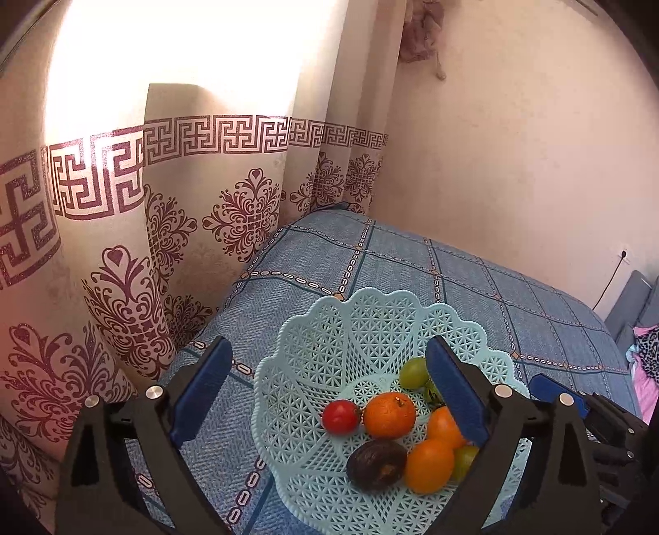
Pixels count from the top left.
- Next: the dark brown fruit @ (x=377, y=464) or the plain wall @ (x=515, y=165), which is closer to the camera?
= dark brown fruit
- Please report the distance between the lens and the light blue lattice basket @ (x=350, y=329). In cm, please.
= 21.5
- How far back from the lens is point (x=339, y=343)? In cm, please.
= 20.7
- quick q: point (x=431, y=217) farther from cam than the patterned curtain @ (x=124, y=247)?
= Yes.
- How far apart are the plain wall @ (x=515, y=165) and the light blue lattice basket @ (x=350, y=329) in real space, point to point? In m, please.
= 1.105
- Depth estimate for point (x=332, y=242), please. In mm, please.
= 391
